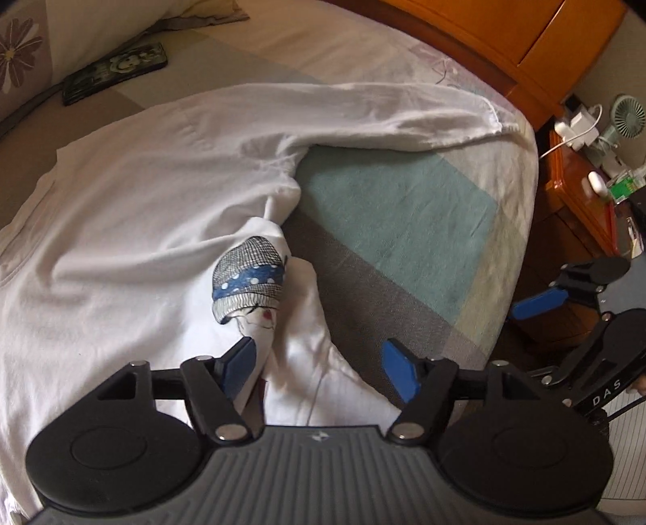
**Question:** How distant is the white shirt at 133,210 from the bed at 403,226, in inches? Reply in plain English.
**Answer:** Close to 10 inches.

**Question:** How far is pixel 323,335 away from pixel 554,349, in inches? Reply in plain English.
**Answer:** About 34 inches, straight-line.

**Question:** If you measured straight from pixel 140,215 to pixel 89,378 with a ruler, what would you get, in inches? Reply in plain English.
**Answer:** Estimated: 6 inches.

